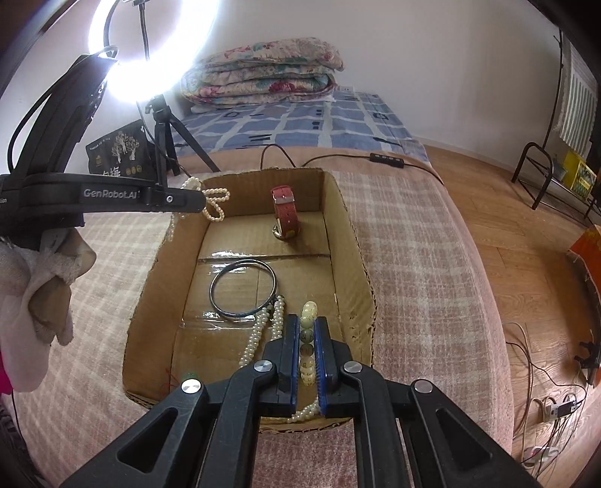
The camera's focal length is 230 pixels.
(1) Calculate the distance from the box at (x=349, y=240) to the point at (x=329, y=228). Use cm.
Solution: The distance of the box at (x=349, y=240) from the point at (x=329, y=228) is about 6.9 cm.
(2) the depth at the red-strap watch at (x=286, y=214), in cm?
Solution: In this image, the depth of the red-strap watch at (x=286, y=214) is roughly 22.3 cm.
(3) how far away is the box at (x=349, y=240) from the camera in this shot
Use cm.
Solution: In this image, the depth of the box at (x=349, y=240) is roughly 19.3 cm.
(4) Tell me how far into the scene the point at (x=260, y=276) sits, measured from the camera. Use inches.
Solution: The point at (x=260, y=276) sits 9.2 in from the camera.
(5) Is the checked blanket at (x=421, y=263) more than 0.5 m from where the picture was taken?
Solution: no
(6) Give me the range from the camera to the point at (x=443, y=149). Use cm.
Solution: In camera coordinates, the point at (x=443, y=149) has a depth of 126.4 cm.
